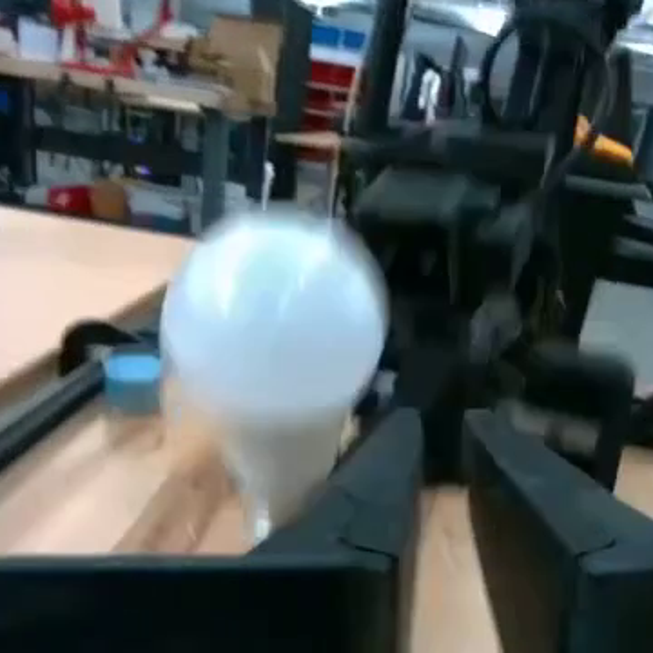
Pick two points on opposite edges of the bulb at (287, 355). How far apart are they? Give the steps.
Actual span ≈ 5.7 cm
Edge pixels: (191, 406), (384, 305)
Span in pixels = √((384 − 191)² + (406 − 305)²) = 218 px
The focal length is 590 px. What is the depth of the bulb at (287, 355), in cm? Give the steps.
Depth = focal length × actual span ÷ span in pixels = 590 × 5.7 ÷ 218 = 15.4 cm
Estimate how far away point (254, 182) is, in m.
3.090
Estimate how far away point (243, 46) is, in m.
2.415
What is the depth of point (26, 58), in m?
2.117
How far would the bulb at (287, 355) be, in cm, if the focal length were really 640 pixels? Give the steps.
Depth = focal length × actual span ÷ span in pixels = 640 × 5.7 ÷ 218 = 16.7 cm
